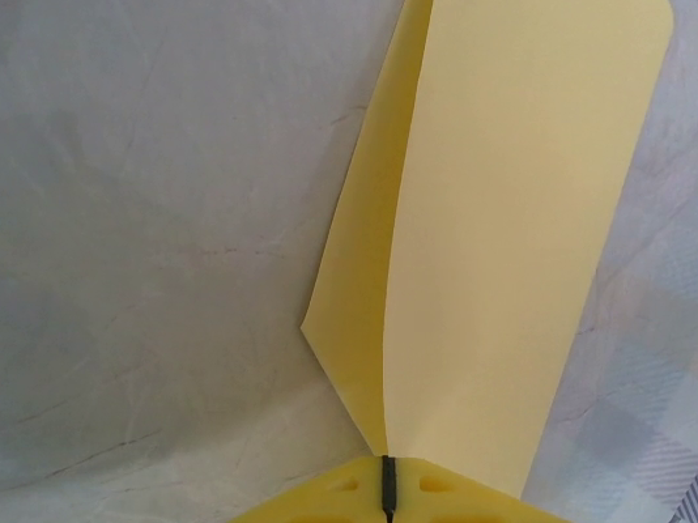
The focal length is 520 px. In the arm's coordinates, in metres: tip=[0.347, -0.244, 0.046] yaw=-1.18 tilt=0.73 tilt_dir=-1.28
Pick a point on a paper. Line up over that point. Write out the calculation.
Paper: at (540, 71)
Spot straight below the gripper: (306, 411)
Offset right in the image ≈ 0.066 m
Offset up in the image ≈ 0.063 m
Image right, in the arm's axes = (cos(yaw), sin(yaw)) = (cos(-1.18), sin(-1.18)) = (0.381, -0.925)
Image up, in the arm's axes = (-sin(yaw), cos(yaw)) = (0.925, 0.381)
Move = offset right × image right + offset up × image up = 0.066 × (0.381, -0.925) + 0.063 × (0.925, 0.381) = (0.083, -0.037) m
Target = tip + move = (0.347, -0.244) + (0.083, -0.037) = (0.430, -0.281) m
Length of the move = √(0.083² + (-0.037)²) = 0.091 m
Lined up before moving (within 0.02 m)? 0.091 ≥ 0.02, so no
